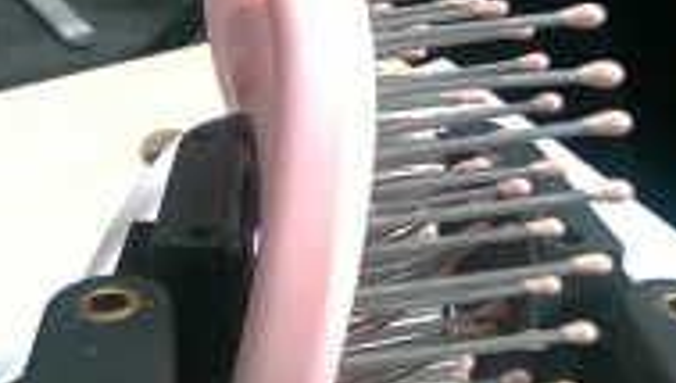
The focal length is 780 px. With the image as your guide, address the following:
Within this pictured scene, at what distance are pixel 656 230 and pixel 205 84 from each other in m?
0.307

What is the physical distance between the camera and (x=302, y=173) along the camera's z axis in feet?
0.210

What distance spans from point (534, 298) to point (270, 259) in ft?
0.111

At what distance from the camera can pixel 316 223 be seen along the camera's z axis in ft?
0.209

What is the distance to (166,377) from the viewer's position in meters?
0.063

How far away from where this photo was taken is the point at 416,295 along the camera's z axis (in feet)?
0.274

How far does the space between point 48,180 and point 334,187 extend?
33.1 centimetres

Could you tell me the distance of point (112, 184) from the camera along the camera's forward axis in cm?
37.9

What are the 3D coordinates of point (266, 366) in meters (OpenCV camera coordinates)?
(-0.006, 0.014, 0.065)

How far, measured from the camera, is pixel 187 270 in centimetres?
7.8

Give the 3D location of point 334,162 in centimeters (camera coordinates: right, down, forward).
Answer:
(0.0, -0.2, 6.4)

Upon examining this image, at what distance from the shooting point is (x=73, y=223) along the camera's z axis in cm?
34.8

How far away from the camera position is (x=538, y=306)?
0.281 ft

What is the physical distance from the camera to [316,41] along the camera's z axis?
0.216 ft

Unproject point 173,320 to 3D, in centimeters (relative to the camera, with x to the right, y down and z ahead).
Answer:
(-1.5, 1.2, 7.1)
